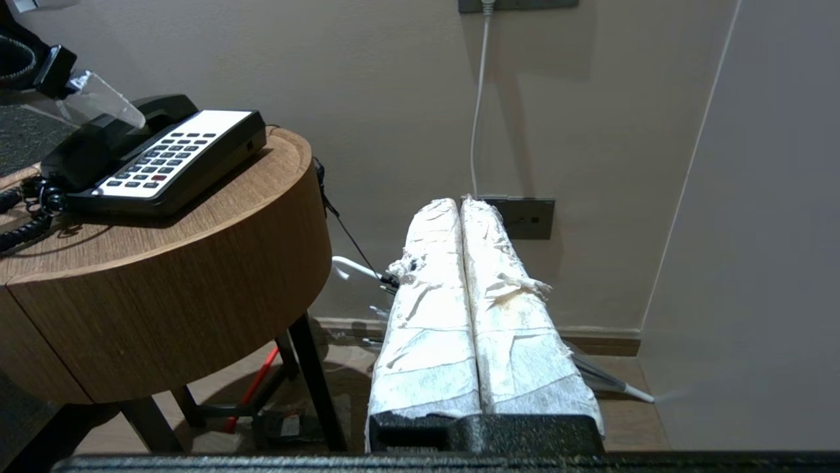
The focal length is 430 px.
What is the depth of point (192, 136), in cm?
49.5
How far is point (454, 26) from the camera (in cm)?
63.7
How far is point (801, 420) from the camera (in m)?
0.463
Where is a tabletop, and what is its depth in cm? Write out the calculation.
Pixel: (197, 217)
Opposite edges: (139, 224), (211, 373)
Span in pixels = sqrt((211 - 139)**2 + (373 - 224)**2) = 165 px
Physical span ~ 16.8 cm
Distance = focal length * physical span / span in pixels = 430 * 16.8 / 165 = 43.8 cm
